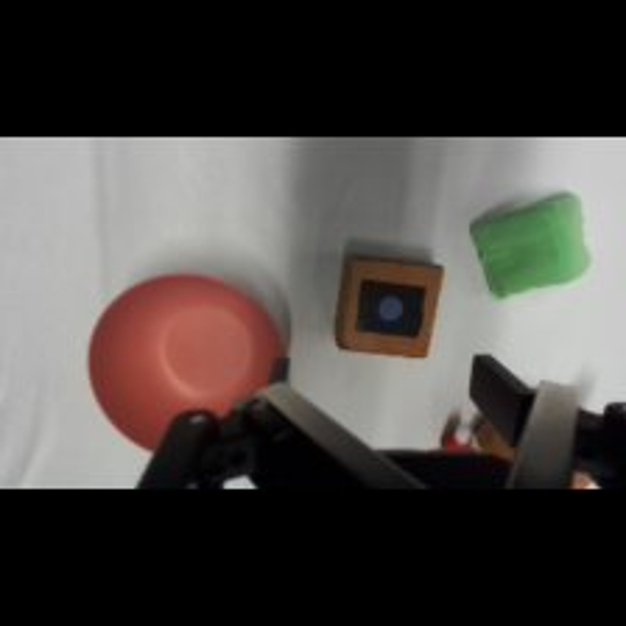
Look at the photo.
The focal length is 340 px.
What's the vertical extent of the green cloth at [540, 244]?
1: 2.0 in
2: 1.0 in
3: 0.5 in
1
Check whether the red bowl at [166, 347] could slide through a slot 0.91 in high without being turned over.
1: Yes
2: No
2
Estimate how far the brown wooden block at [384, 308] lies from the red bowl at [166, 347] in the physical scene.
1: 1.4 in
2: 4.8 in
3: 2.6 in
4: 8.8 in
4
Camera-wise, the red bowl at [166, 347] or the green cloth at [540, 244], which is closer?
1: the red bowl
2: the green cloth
2
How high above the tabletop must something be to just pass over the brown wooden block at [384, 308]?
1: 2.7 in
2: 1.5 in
2
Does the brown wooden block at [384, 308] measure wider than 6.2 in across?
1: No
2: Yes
1
